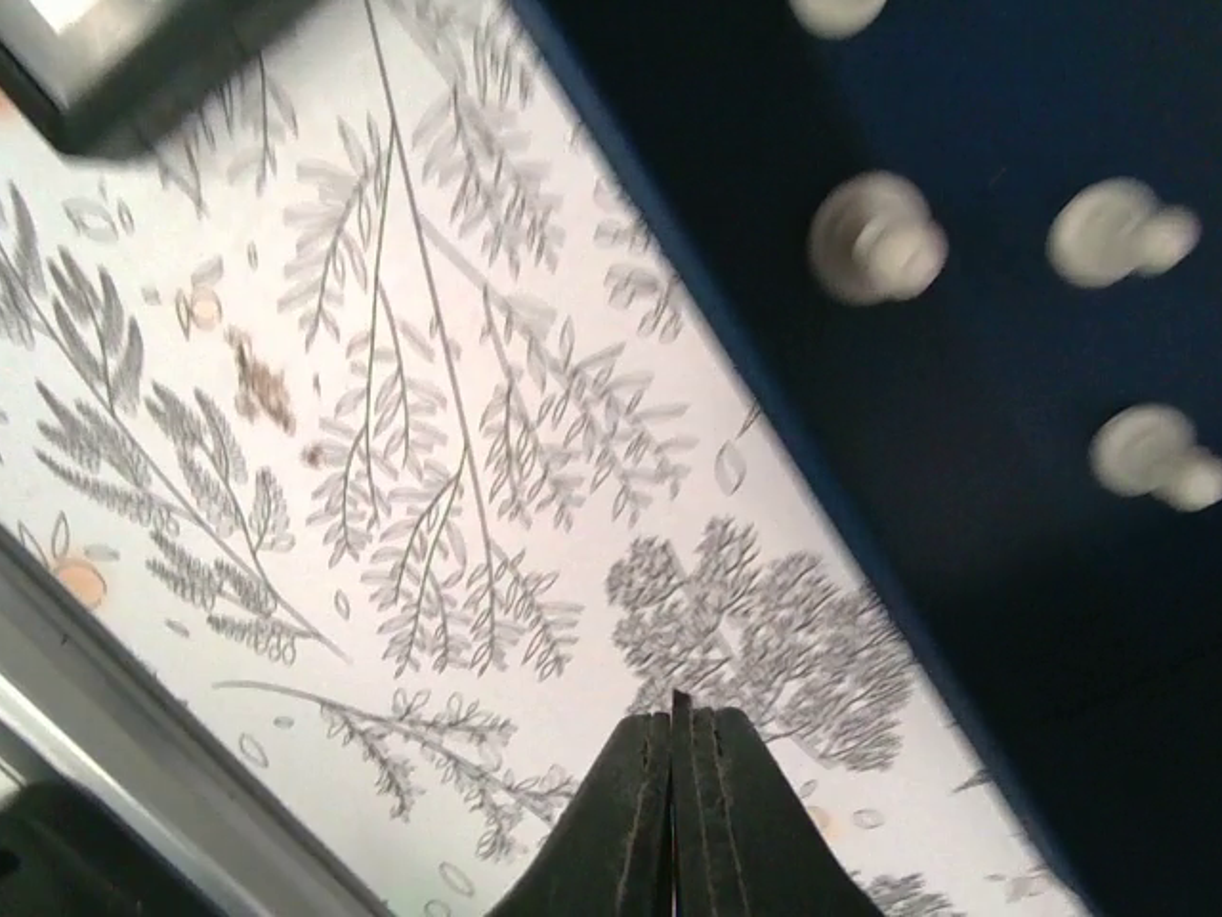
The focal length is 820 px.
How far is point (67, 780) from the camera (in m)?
0.182
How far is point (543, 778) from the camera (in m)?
0.183
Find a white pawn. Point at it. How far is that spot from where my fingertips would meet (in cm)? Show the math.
Where the fingertips would meet: pixel (690, 757), depth ≈ 9.5 cm
White pawn: pixel (881, 249), depth ≈ 13.2 cm
Ahead = object depth - fingertip depth = 13.2 - 9.5 = 3.7 cm
Right of the fingertips ≈ 3.2 cm
Down from the fingertips ≈ -6.9 cm
Total distance = sqrt(ahead^2 + right^2 + down^2) = sqrt(3.7^2 + 3.2^2 + (-6.9)^2) = 8.5 cm
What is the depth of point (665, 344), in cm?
14.9
